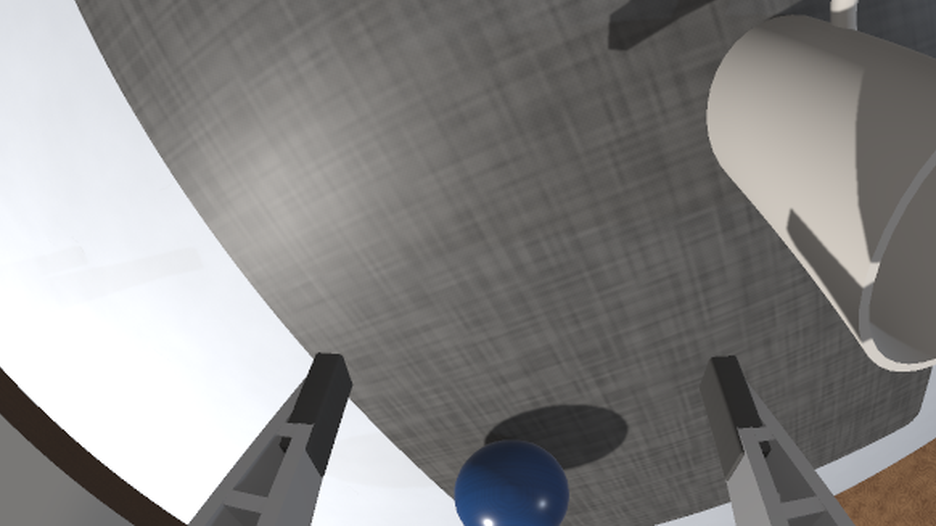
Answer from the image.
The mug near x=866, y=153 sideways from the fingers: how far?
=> Right: 76 mm
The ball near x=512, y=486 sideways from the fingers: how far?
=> Left: 4 mm
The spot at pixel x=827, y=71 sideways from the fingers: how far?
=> Right: 83 mm
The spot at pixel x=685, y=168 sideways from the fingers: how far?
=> Right: 65 mm
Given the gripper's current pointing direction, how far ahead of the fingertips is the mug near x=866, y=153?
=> 15 mm
